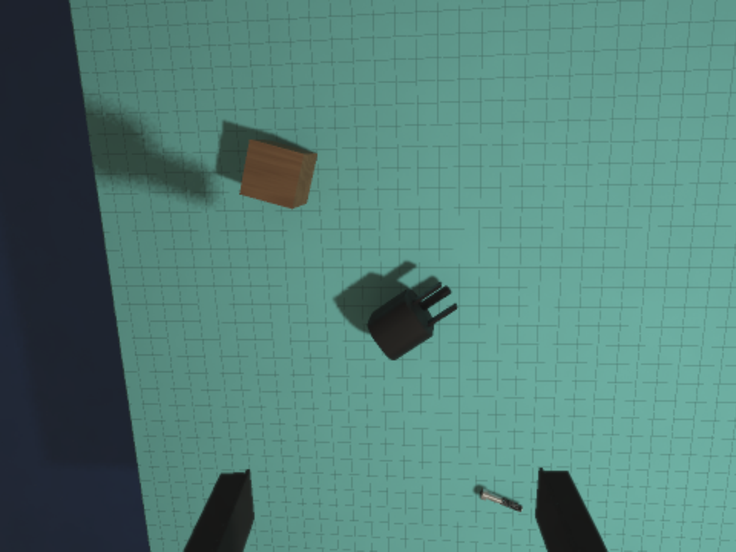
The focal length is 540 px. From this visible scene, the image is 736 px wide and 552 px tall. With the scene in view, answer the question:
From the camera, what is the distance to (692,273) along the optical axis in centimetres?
25.3

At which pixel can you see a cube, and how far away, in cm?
(278, 174), 24.7 cm

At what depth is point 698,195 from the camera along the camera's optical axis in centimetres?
24.4

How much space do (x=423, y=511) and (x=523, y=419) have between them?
0.079 meters

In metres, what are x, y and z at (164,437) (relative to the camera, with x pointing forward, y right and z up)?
(0.319, -0.117, -0.094)

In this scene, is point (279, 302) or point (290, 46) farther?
point (279, 302)

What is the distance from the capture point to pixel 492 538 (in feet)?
0.991

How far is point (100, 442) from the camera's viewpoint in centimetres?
132.9

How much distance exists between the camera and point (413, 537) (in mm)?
310

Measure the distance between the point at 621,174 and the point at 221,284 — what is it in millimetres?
208

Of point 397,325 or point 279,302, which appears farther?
point 279,302

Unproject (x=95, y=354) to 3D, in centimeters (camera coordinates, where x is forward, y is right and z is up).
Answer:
(127.5, -62.4, -18.2)

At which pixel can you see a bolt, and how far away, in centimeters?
(499,500), 29.0 centimeters

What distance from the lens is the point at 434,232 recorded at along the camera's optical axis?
0.268 metres

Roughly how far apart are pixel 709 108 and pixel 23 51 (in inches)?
51.06

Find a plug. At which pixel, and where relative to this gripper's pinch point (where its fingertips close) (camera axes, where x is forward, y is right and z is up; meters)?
(407, 321), offset (0.133, 0.012, 0.025)

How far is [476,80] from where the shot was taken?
0.249 meters

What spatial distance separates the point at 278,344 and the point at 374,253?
74 millimetres

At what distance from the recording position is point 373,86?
0.256 meters
